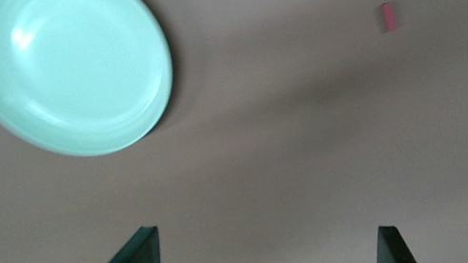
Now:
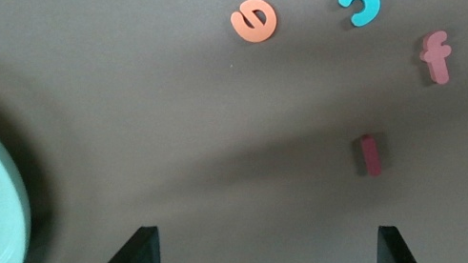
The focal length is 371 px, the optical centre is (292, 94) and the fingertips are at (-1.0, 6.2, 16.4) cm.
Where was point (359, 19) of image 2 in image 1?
out of view
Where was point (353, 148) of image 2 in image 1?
[377, 13]
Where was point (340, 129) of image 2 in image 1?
out of view
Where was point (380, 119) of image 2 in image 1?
out of view
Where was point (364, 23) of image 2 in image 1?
out of view
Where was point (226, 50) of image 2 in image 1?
out of view
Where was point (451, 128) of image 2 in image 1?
out of view
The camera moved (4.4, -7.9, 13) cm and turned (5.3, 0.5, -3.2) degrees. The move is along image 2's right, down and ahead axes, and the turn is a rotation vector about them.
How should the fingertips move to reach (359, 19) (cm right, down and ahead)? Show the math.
In image 1: out of view, so can't triangulate
Depth by eye ≈ 22.0 cm
Right of the camera = (x − centre x) × depth / focal length = (359 − 292) × 22.0 / 371 = 4.0 cm
Down from the camera = (y − centre y) × depth / focal length = (19 − 94) × 22.0 / 371 = -4.4 cm
From the fingertips = (right, down, depth) − fingertips = (4.0, -4.4, 22.0) − (-1.0, 6.2, 16.4) = (5.0, -10.6, 5.6) cm
Between the fingers? no
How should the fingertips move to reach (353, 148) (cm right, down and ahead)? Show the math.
In image 1: (377, 13)
Lens distortion: small
Without the rotation = (377, 13) rotated by (-5.3, -0.5, 3.2) degrees = (376, 53)
Shift in y = 53 − 148 = -95 px
Pixels from centre = 53 − 94 = -41 px
Depth = (focal length × move down − pixels from centre × move ahead) / shift = (371 × (-7.9) − (-41) × 13) / (-95) = (-2930.9 − (-533)) / (-95) = -2397.9 / (-95) = 25.2 cm
Right of the camera = (x − centre x) × depth / focal length = (353 − 292) × 25.2 / 371 = 4.1 cm
Down from the camera = (y − centre y) × depth / focal length = (148 − 94) × 25.2 / 371 = 3.7 cm
From the fingertips = (right, down, depth) − fingertips = (4.1, 3.7, 25.2) − (-1.0, 6.2, 16.4) = (5.1, -2.5, 8.8) cm
Between the fingers? no
